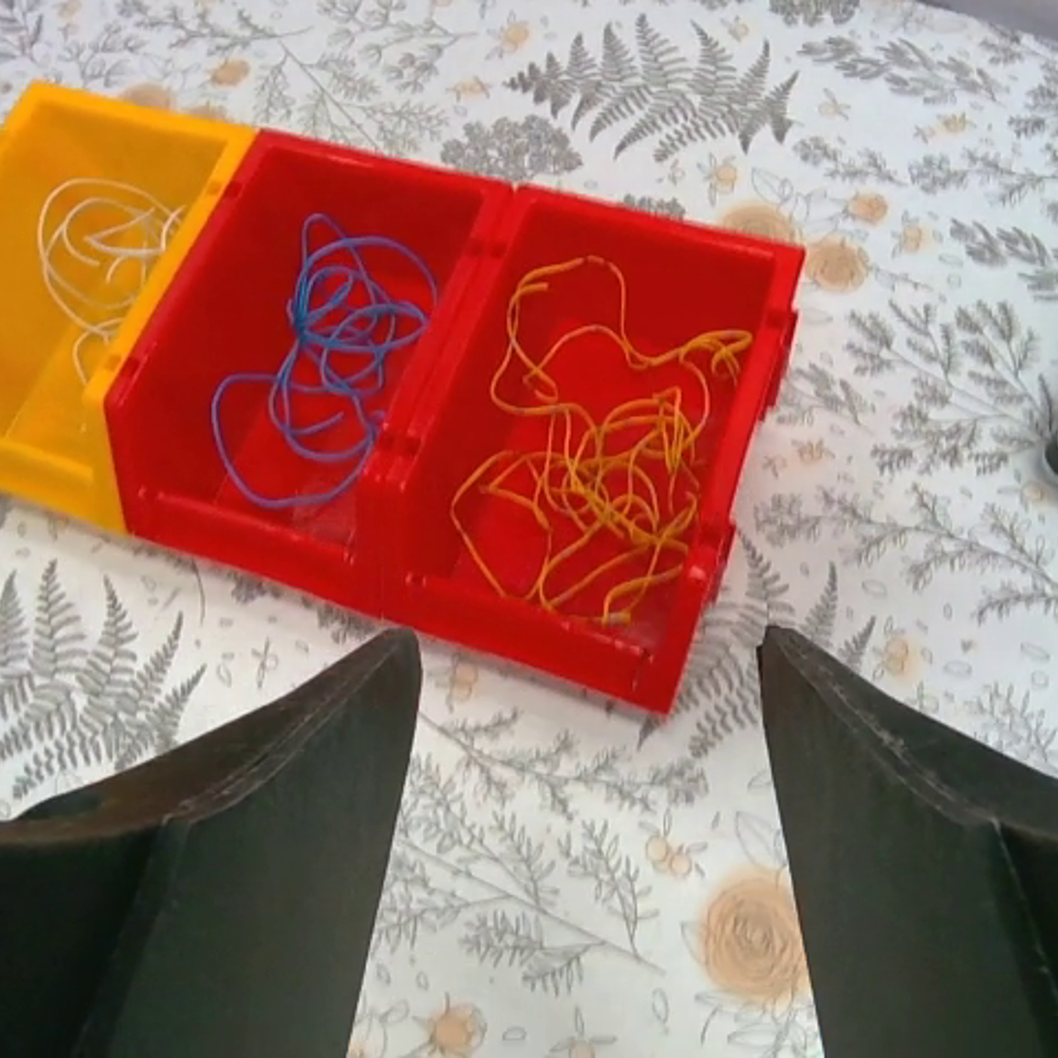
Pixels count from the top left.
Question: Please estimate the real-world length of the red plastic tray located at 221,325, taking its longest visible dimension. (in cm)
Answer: about 18.0 centimetres

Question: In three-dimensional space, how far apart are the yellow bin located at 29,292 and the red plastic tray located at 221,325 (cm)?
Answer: about 12.2 centimetres

